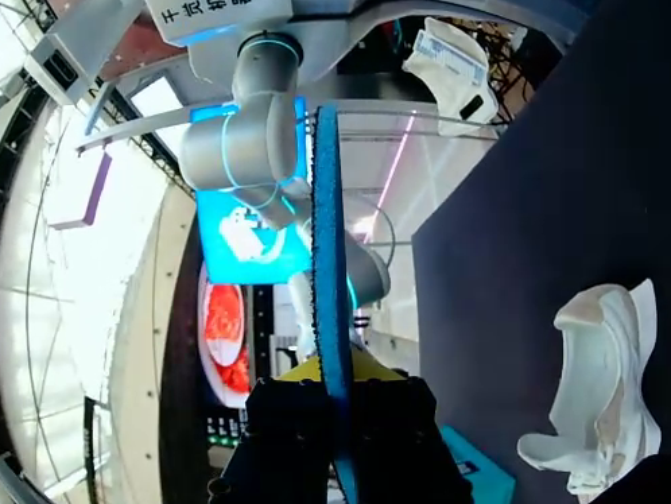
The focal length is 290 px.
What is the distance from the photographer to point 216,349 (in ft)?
21.00

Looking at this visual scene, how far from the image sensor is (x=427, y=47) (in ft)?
3.59

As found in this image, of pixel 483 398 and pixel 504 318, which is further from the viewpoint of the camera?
pixel 483 398

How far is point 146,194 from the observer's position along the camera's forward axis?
15.240 ft

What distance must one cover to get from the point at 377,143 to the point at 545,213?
3779 millimetres

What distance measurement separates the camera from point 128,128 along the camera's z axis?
1690mm

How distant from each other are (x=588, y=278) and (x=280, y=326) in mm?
7573

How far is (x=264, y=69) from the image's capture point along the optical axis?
394 mm

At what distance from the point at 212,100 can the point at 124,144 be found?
8.281 ft

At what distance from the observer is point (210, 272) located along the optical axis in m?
1.59

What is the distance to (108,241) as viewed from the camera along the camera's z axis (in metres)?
3.82

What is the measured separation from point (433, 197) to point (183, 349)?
19.874ft

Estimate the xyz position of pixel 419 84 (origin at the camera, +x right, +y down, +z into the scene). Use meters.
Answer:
(0.582, -1.166, 1.678)

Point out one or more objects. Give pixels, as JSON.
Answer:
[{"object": "insole", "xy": [326, 249]}]

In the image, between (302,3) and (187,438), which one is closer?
(302,3)

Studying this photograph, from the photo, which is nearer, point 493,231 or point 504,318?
point 504,318

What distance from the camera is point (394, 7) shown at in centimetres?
43.7

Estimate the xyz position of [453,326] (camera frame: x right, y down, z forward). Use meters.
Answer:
(0.314, 0.203, 0.701)
